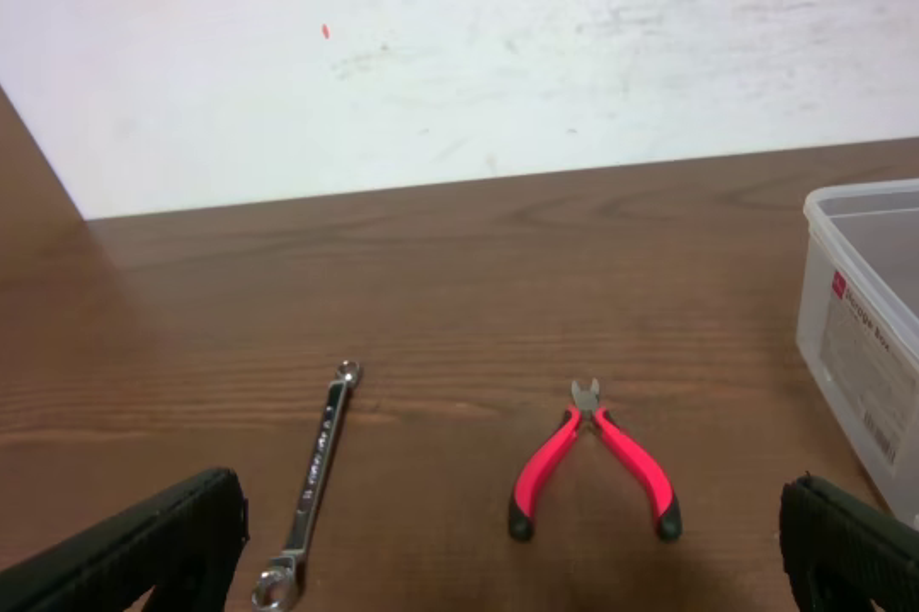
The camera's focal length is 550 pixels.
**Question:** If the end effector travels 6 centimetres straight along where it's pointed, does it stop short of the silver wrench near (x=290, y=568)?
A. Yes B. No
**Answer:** A. Yes

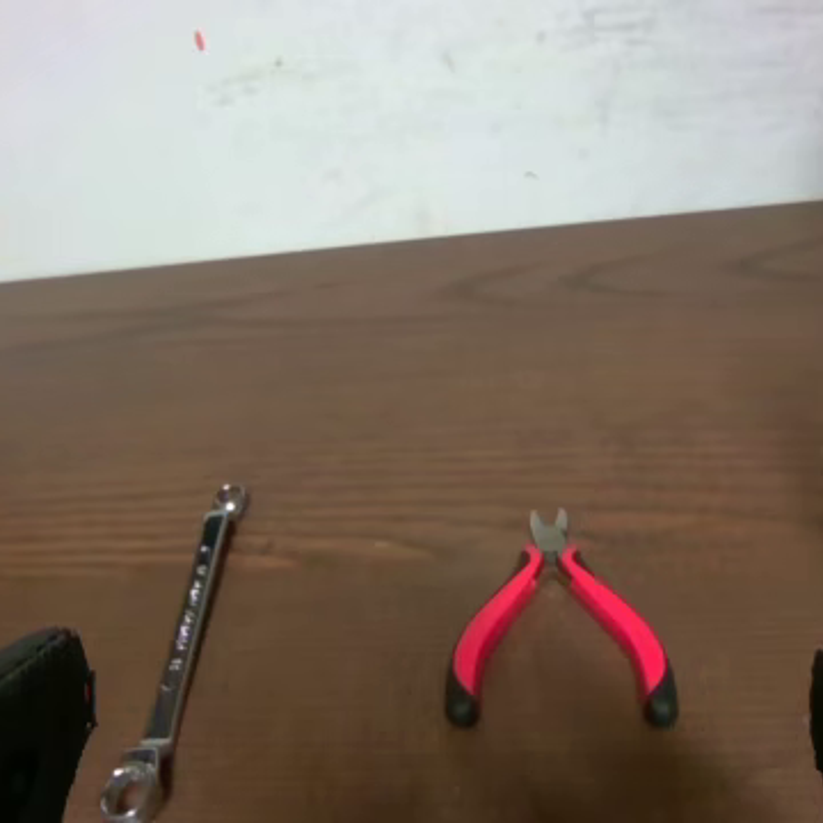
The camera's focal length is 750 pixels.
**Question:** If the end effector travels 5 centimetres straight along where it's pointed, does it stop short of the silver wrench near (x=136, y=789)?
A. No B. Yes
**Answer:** B. Yes

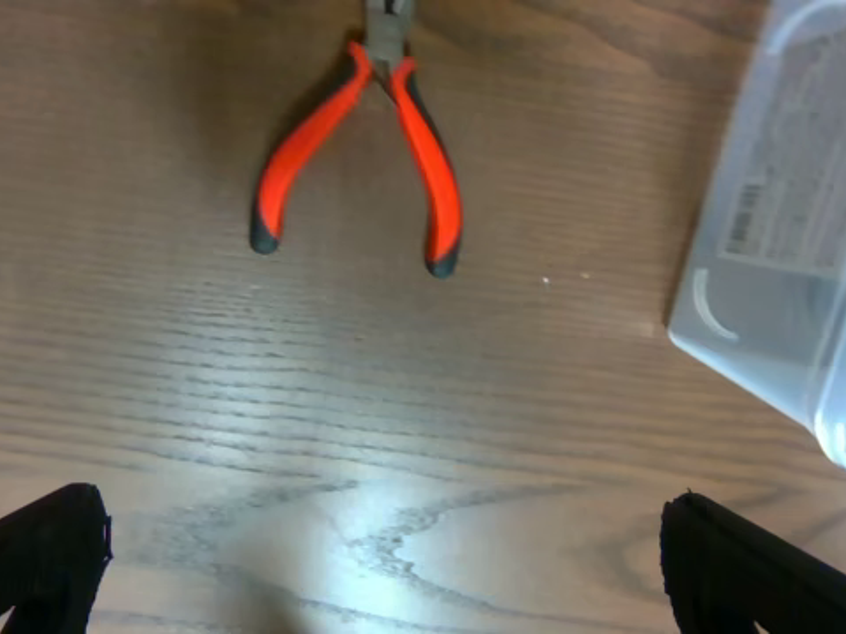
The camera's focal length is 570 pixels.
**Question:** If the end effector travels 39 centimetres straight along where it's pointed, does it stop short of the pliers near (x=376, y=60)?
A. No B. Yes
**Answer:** A. No

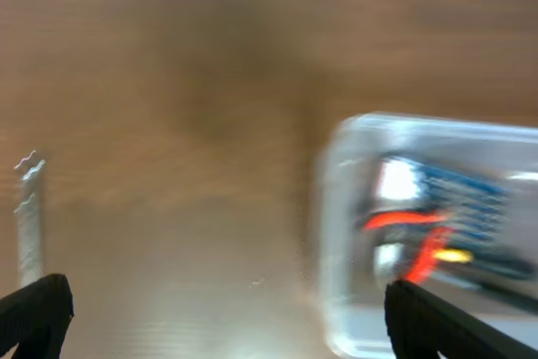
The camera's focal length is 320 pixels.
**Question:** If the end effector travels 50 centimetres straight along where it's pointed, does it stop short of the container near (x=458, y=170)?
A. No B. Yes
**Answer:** A. No

